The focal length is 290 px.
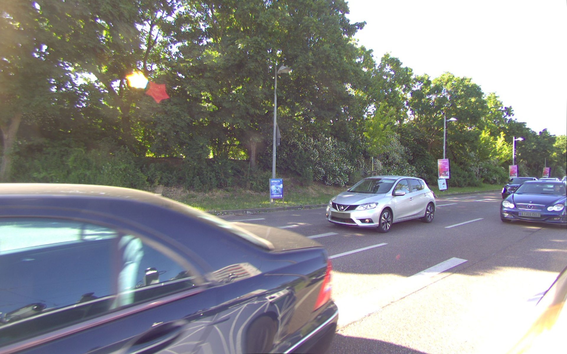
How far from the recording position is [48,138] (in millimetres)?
13546

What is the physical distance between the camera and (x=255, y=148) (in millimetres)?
16669

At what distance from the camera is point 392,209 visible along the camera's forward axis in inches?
320

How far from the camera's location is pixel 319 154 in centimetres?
2086

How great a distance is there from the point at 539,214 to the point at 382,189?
455 cm

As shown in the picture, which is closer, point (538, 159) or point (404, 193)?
point (404, 193)

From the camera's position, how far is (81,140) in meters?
14.8

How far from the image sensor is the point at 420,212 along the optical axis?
9190 mm

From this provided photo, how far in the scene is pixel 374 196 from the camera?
799 cm

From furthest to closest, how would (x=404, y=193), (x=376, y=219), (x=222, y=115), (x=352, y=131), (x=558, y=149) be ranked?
(x=558, y=149), (x=352, y=131), (x=222, y=115), (x=404, y=193), (x=376, y=219)

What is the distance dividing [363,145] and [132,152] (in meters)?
18.0

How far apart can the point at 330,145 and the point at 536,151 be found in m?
46.0

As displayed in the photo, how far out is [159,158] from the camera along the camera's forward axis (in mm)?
16284

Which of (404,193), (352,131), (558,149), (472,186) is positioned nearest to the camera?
(404,193)

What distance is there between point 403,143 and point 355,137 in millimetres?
7274

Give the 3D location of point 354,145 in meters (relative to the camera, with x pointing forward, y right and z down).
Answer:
(25.10, 6.39, -2.28)

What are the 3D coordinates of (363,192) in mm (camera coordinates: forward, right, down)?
(8495, 2431, 538)

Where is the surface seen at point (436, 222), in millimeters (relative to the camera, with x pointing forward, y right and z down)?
(9318, 4984, 1503)

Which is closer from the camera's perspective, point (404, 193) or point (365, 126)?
point (404, 193)

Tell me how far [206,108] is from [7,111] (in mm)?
6819

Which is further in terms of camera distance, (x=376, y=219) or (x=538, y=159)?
(x=538, y=159)

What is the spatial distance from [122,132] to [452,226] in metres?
16.5

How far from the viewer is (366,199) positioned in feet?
26.0
